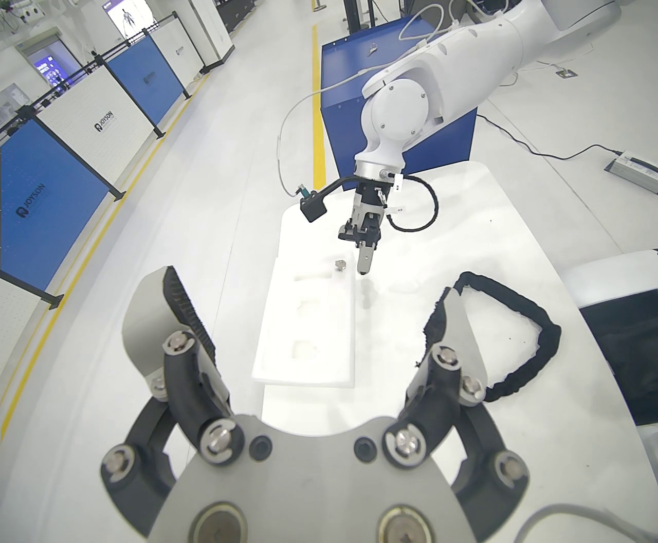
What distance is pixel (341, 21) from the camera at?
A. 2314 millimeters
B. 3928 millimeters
B. 3928 millimeters
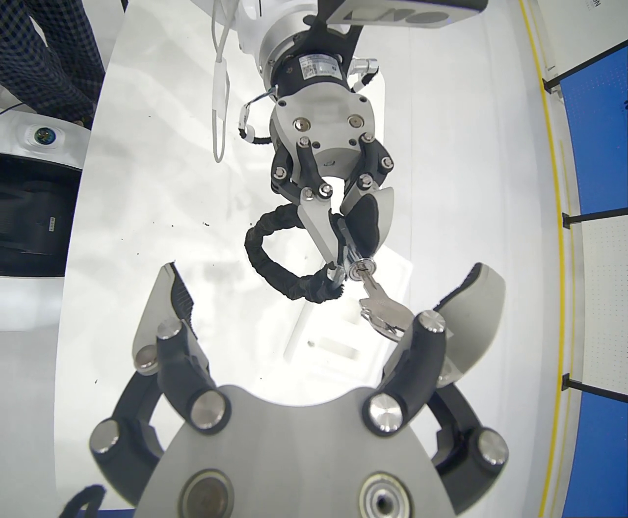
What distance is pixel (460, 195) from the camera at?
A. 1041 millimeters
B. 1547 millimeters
B. 1547 millimeters
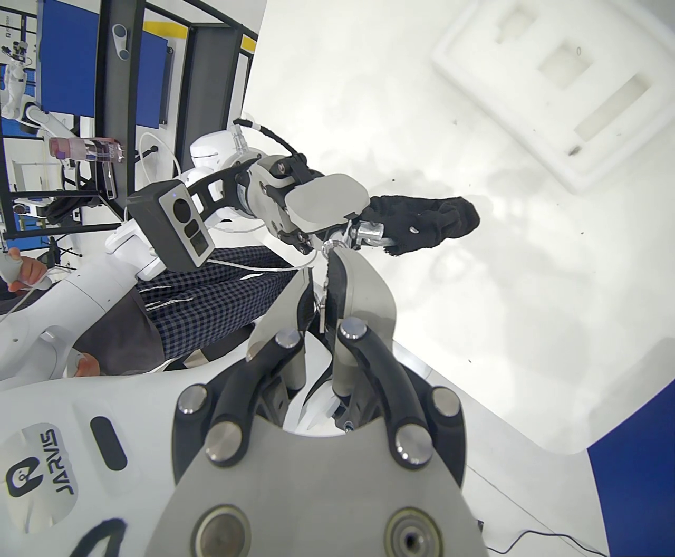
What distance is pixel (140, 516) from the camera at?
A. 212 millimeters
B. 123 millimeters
A. 212 millimeters
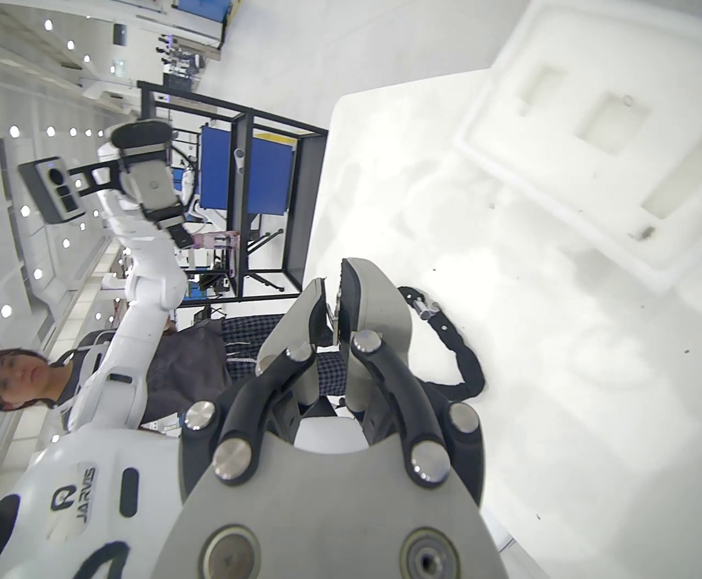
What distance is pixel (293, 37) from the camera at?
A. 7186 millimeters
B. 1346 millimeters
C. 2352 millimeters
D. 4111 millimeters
C. 2352 millimeters
